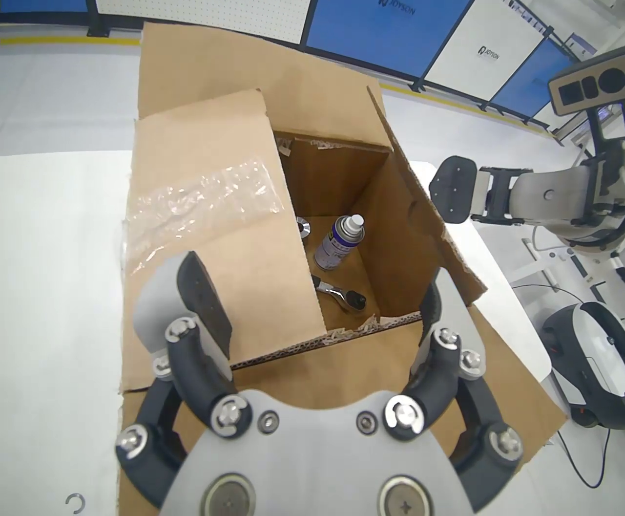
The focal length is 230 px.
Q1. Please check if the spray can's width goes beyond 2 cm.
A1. yes

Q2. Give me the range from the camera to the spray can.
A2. Approximately 30.2 cm.

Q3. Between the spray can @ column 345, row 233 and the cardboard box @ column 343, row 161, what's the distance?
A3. I'd say 10.1 cm.

